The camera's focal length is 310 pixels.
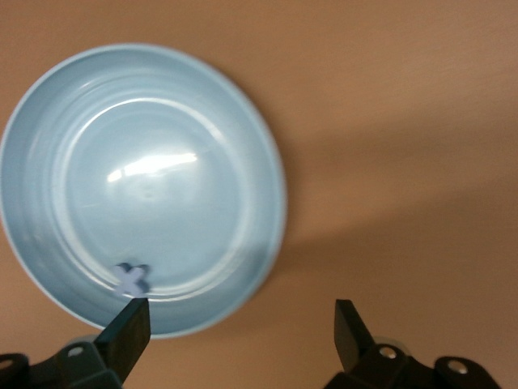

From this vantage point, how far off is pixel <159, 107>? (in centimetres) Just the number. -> 22.1
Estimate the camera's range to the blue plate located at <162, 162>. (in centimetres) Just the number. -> 22.8
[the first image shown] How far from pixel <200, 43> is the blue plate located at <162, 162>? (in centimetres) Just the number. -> 8.8
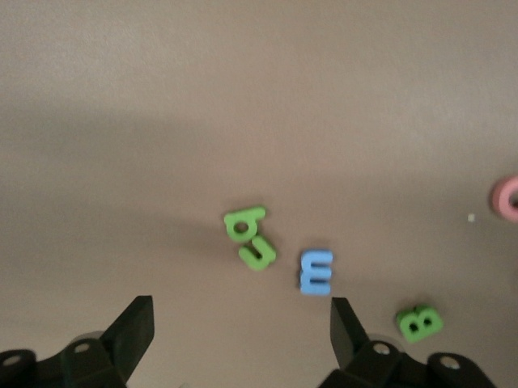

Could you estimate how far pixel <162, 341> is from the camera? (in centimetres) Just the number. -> 27.7
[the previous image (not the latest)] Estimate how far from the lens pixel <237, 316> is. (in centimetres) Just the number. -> 24.5
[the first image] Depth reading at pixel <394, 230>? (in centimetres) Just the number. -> 22.5
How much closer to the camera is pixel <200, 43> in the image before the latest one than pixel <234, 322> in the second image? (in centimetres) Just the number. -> 5.2
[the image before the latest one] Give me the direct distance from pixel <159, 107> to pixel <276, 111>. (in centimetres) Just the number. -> 8.3
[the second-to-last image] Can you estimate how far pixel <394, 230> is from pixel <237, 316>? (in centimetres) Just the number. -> 13.5
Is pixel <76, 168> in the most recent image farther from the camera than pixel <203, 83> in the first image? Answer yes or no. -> yes
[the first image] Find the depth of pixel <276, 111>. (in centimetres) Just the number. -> 21.9
